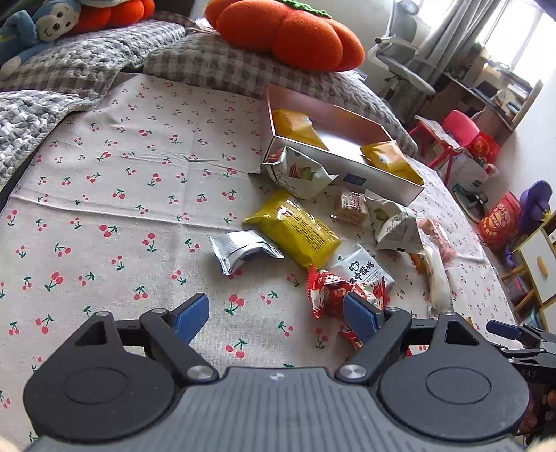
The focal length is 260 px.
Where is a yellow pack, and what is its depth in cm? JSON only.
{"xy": [295, 228], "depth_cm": 23.1}
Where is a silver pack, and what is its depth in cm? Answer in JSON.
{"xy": [240, 249], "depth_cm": 20.3}
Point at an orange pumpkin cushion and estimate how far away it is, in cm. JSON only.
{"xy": [288, 31], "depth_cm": 34.4}
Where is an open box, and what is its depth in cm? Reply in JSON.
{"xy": [378, 179], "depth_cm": 32.4}
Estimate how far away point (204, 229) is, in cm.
22.2
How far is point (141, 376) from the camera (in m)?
0.053
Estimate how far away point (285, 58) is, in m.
0.392
